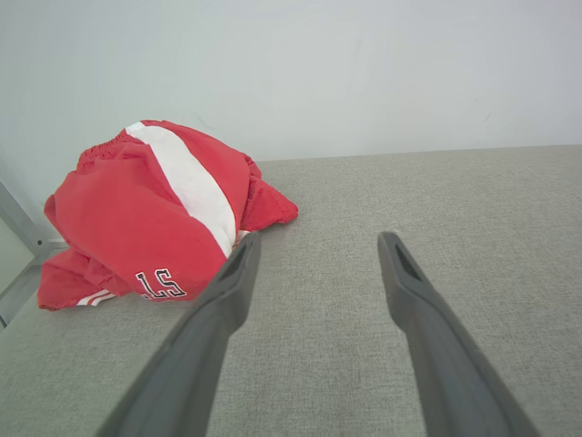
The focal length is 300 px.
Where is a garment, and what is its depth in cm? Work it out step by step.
Pixel: (163, 195)
Edges: (39, 306), (233, 149)
Size in pixels = sqrt((233 - 39)^2 + (306 - 149)^2) = 250 px
Real size ≈ 21.7 cm
Distance = focal length * real size / size in pixels = 300 * 21.7 / 250 = 26.0 cm
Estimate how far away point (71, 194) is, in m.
0.240
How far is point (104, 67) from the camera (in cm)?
52.4
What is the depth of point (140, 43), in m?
0.503
